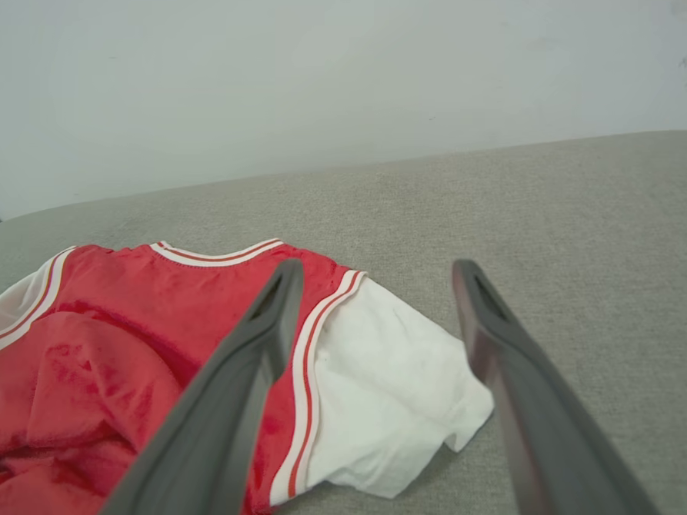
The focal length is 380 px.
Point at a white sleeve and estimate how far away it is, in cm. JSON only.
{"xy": [389, 413], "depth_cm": 18.4}
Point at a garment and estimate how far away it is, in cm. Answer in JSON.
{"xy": [85, 350], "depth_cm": 22.2}
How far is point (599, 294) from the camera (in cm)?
24.7
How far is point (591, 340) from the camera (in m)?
0.225
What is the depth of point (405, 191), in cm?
38.6
